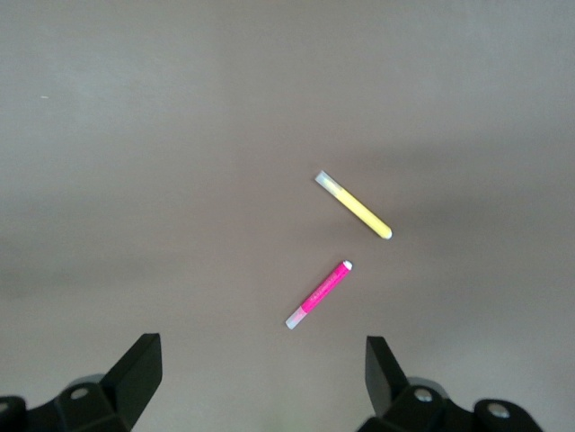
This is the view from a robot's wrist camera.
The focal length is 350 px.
Suppose the photo is turned upside down. Does the magenta-pink pen at (340, 272) end up nearer the bottom than the yellow pen at (330, 184)?
A. yes B. no
B

If the camera image were accidentally flipped horizontally twice, which side of the gripper would the magenta-pink pen at (340, 272) be on, right or left?
A. left B. right
B

